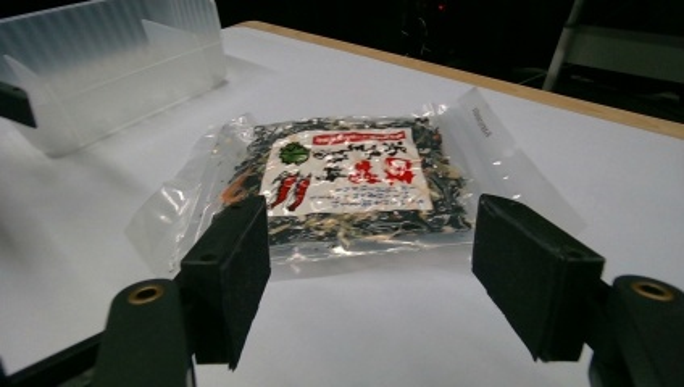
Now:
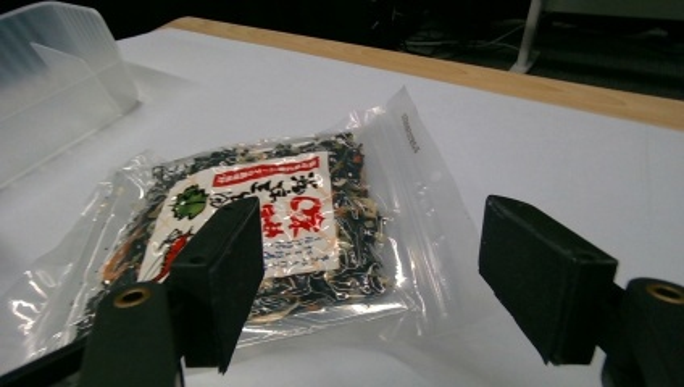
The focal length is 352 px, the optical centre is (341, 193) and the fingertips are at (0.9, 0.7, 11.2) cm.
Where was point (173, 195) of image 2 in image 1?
[277, 148]
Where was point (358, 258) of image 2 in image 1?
[447, 204]
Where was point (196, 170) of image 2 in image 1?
[293, 131]
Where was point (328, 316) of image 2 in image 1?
[426, 241]
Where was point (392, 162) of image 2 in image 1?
[466, 141]
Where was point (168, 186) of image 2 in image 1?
[270, 141]
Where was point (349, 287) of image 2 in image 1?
[441, 223]
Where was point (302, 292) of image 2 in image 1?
[403, 223]
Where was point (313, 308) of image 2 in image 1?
[413, 235]
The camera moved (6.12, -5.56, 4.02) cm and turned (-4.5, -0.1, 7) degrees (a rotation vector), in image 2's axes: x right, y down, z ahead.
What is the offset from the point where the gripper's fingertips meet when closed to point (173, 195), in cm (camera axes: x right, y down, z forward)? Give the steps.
In image 1: (277, 148)
Lens distortion: small
With the camera's turn undone = (277, 148) rotated by (4.5, 0.1, -7) degrees = (270, 128)
Parallax in x = 270 - 173 = 97 px
Pixels from centre = 270 - 341 = -71 px
Depth = (focal length · move right - pixels from centre · move ahead) / parallax = (352 · 6.12 - (-71) · 4.02) / 97 = (2154.24 - (-285.42)) / 97 = 2439.66 / 97 = 25.2 cm
Right of the camera = (x - centre x) · depth / focal length = (173 - 341) · 25.2 / 352 = -12.0 cm
Down from the camera = (y - centre y) · depth / focal length = (195 - 193) · 25.2 / 352 = 0.1 cm
Offset = (right, down, depth) - fingertips = (-12.0, 0.1, 25.2) - (0.9, 0.7, 11.2) = (-12.9, -0.6, 14.0) cm
Would closing now pinch that exact spot? no
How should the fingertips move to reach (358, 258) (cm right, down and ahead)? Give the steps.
In image 1: (447, 204)
Lens distortion: small
With the camera's turn undone = (447, 204) rotated by (4.5, 0.1, -7) degrees = (447, 163)
Parallax in y = 163 - 258 = -95 px
Pixels from centre = 163 - 193 = -30 px
Depth = (focal length · move down - pixels from centre · move ahead) / parallax = (352 · (-5.56) - (-30) · 4.02) / (-95) = (-1957.12 - (-120.6)) / (-95) = -1836.52 / (-95) = 19.3 cm
Right of the camera = (x - centre x) · depth / focal length = (358 - 341) · 19.3 / 352 = 0.9 cm
Down from the camera = (y - centre y) · depth / focal length = (258 - 193) · 19.3 / 352 = 3.6 cm
Offset = (right, down, depth) - fingertips = (0.9, 3.6, 19.3) - (0.9, 0.7, 11.2) = (0.0, 2.9, 8.1) cm
Would closing now pinch that exact spot? no
